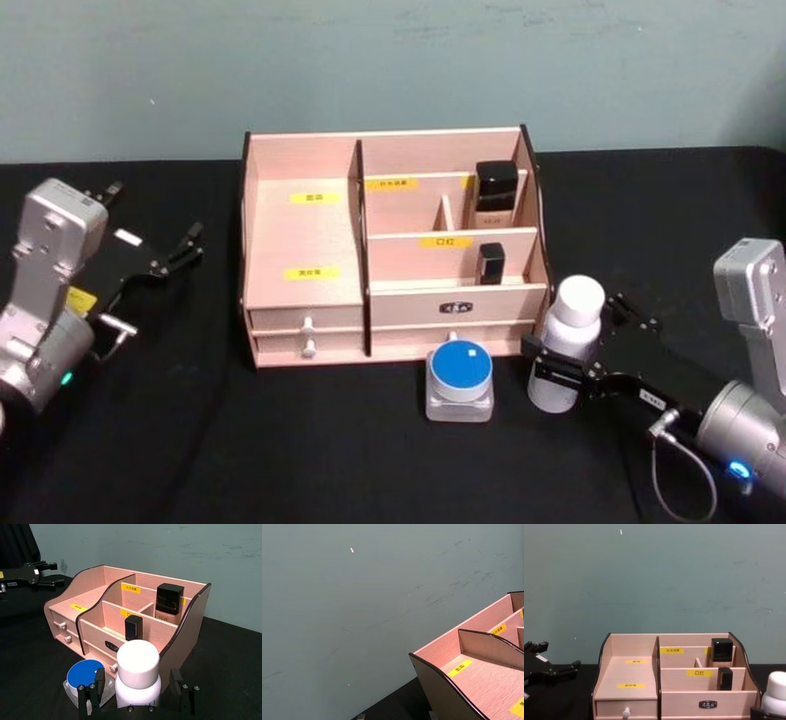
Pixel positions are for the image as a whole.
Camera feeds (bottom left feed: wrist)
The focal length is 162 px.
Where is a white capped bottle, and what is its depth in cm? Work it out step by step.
Location: (138, 667)
Edges: (117, 674), (158, 672)
Apparent size = √((158 − 117)² + (674 − 672)²) = 41 px
Actual size ≈ 3.4 cm
Distance = focal length × actual size / apparent size = 162 × 3.4 / 41 = 13.4 cm
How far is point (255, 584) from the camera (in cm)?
36.3
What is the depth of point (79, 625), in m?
0.29
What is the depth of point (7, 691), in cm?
26.7
